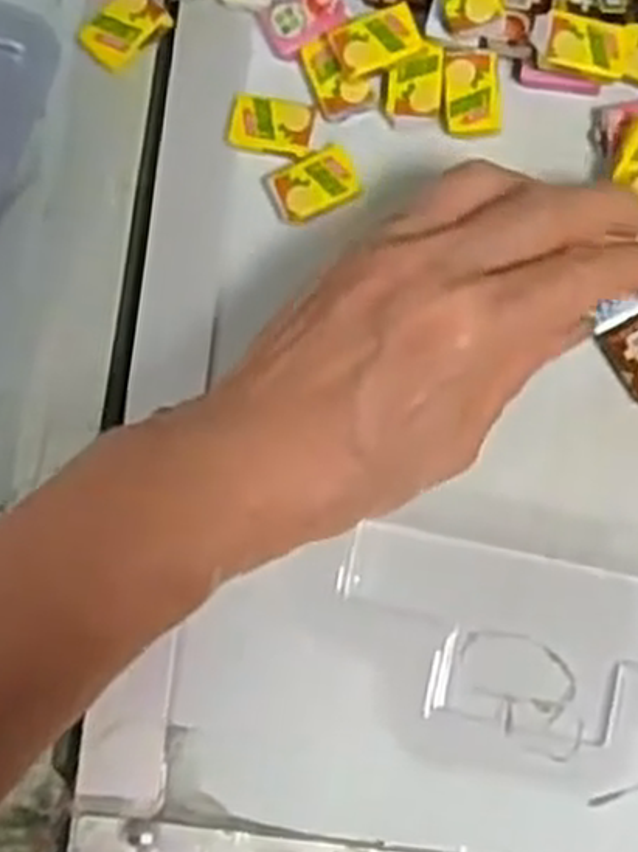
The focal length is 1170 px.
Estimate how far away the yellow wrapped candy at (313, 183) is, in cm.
35.9
